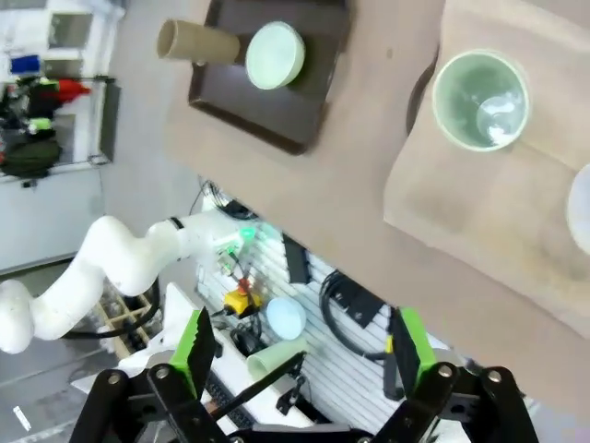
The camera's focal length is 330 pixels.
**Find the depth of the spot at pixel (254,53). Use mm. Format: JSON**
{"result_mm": 528}

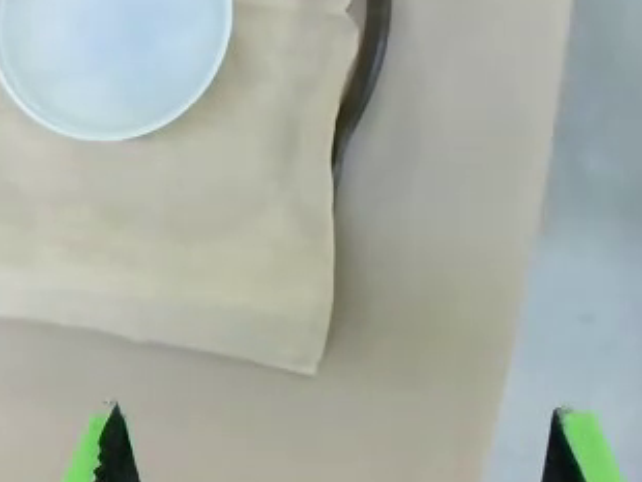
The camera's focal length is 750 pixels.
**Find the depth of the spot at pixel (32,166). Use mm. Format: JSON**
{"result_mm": 369}

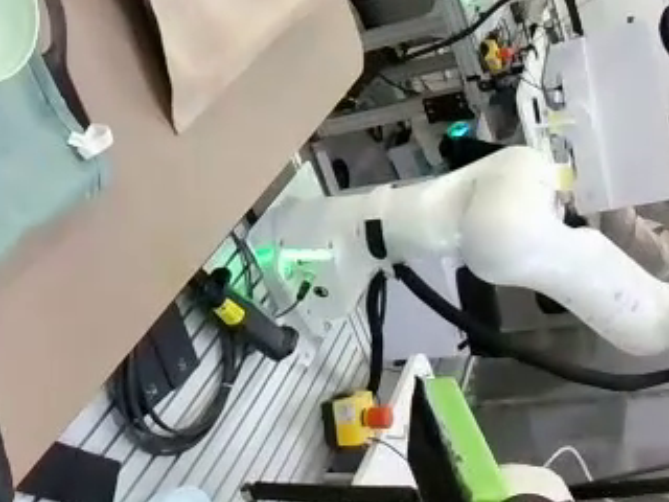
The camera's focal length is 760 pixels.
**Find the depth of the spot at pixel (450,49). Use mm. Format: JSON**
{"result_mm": 2500}

